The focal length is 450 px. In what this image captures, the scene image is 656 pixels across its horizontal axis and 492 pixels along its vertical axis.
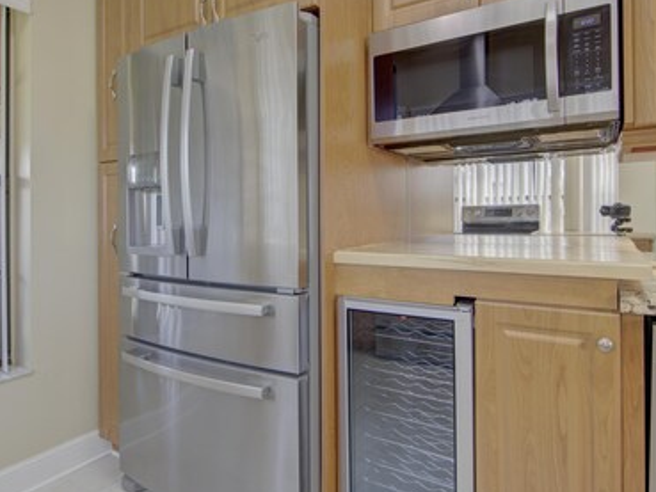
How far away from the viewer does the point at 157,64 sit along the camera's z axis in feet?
5.18

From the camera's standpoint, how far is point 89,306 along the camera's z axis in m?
2.12

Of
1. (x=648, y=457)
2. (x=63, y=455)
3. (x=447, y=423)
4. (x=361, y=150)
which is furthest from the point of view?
(x=63, y=455)

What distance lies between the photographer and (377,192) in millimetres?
1758

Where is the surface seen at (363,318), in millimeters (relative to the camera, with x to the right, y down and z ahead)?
(109, 227, 1483)

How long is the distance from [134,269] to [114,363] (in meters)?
0.57

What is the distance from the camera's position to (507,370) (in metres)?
1.25

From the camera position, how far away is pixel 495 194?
2.11m

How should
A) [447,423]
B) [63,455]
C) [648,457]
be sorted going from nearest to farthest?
[648,457]
[447,423]
[63,455]

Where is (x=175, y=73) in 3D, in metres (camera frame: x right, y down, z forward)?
(-0.53, -0.60, 1.50)

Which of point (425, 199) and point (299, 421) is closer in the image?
point (299, 421)

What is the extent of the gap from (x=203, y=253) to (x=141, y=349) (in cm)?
53

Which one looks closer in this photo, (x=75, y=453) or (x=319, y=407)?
(x=319, y=407)

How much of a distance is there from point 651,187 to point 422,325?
47.8 inches

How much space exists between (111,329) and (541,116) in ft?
6.40

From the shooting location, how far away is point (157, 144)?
161cm

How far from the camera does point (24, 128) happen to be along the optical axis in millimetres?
1825

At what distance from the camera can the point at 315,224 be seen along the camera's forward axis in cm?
144

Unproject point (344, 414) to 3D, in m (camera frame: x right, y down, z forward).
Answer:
(0.05, 0.54, 1.51)

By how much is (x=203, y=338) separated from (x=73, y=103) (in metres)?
1.29

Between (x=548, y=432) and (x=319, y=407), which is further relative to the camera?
(x=319, y=407)

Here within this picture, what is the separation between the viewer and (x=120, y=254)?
1831 mm

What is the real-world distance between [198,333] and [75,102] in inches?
50.0
